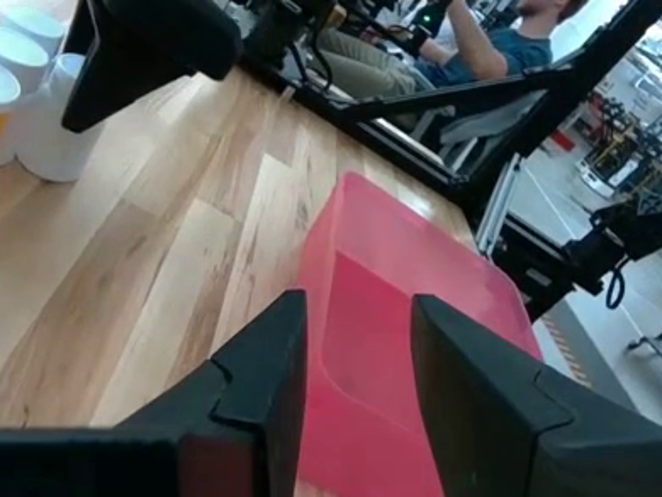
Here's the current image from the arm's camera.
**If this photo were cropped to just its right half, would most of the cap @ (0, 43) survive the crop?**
No

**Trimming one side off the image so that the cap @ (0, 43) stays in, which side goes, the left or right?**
Right

